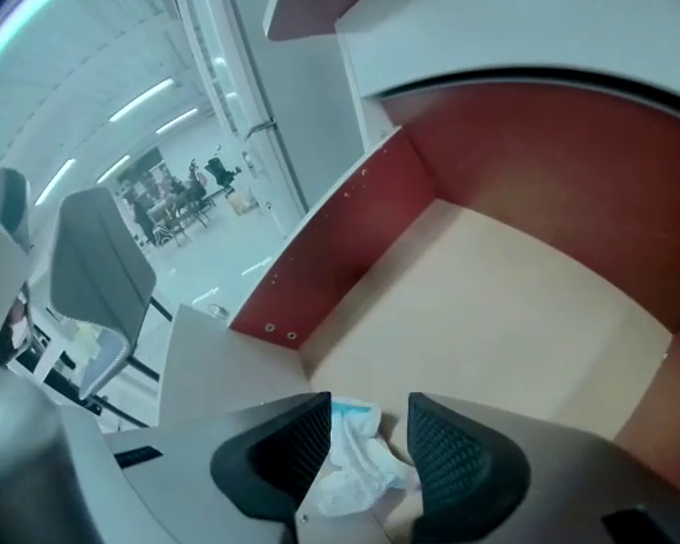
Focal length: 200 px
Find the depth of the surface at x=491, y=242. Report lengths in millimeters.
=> Around 161 mm.
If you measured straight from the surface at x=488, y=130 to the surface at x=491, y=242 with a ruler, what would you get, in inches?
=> Around 3.9 in.
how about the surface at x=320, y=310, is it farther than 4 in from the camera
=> Yes.
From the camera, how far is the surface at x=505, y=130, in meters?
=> Around 0.094 m.
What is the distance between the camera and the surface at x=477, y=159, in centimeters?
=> Around 13.3 cm.
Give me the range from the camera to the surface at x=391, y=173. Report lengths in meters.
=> Around 0.190 m.
